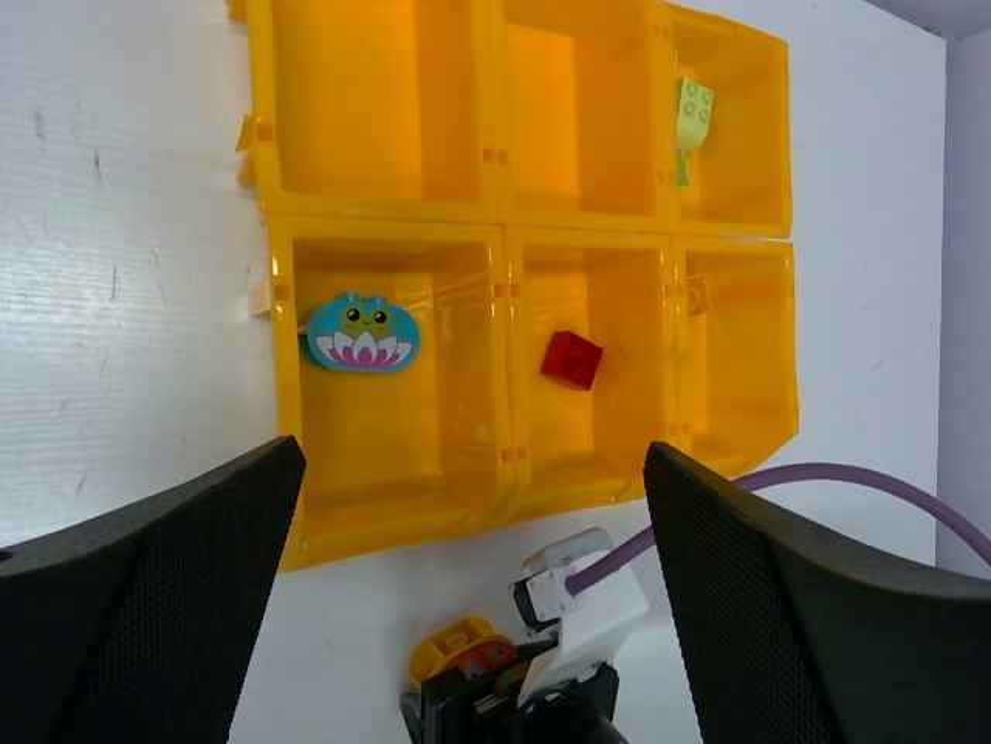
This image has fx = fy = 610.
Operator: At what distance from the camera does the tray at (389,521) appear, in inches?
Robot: The estimated depth of the tray at (389,521) from the camera is 13.2 in.
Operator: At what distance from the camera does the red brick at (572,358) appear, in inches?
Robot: The estimated depth of the red brick at (572,358) from the camera is 16.1 in.
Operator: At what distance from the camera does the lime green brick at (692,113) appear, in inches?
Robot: The estimated depth of the lime green brick at (692,113) from the camera is 17.9 in.
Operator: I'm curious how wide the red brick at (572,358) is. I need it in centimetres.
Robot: The span of the red brick at (572,358) from edge to edge is 3.8 cm.
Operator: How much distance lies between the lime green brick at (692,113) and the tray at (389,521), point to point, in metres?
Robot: Measured point to point, the lime green brick at (692,113) and the tray at (389,521) are 0.368 m apart.
